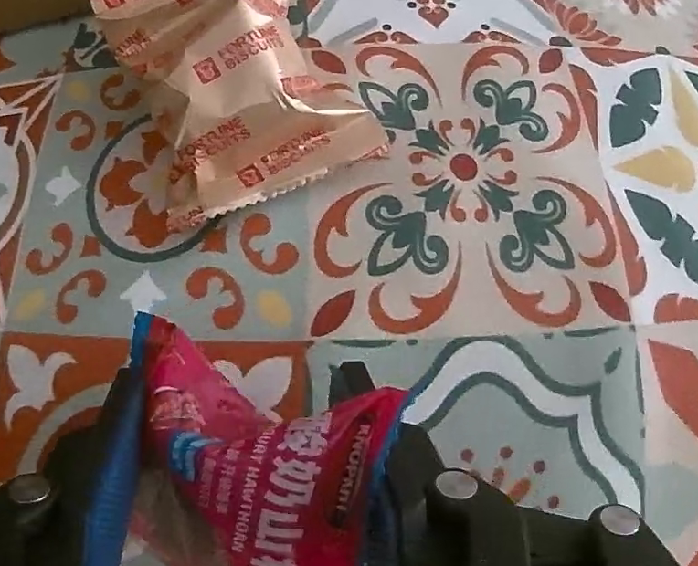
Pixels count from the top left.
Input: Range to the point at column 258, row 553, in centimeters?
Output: Around 8.7 cm
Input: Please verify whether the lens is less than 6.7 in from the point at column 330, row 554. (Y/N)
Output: Y
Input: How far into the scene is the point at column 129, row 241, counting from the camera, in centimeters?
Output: Around 15.7 cm
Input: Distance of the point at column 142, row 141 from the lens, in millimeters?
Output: Around 168 mm
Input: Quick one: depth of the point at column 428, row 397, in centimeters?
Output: Around 14.1 cm
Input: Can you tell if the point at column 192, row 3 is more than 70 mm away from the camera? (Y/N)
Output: Y
